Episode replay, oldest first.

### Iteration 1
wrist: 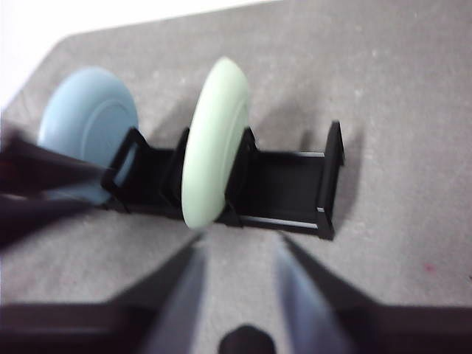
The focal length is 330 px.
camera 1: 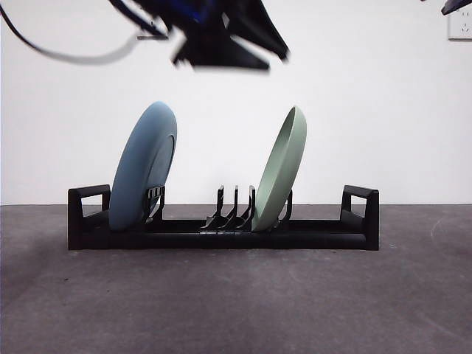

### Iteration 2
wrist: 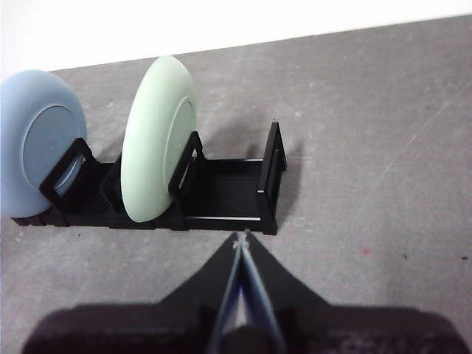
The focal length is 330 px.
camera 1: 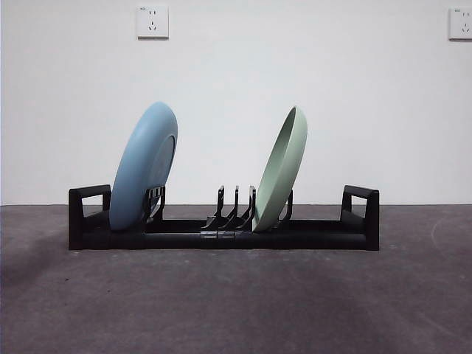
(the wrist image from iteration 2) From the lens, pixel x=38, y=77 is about 16.4in away.
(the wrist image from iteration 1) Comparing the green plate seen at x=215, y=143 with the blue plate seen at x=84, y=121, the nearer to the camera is the green plate.
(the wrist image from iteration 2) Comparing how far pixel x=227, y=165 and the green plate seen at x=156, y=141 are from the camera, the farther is pixel x=227, y=165.
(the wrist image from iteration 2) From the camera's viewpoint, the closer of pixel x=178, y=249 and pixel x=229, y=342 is pixel x=229, y=342.
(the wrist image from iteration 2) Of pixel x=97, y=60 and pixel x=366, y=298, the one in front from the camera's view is pixel x=366, y=298.
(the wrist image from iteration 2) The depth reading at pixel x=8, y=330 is 15.3in.
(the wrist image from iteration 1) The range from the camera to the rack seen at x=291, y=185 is 17.5in.
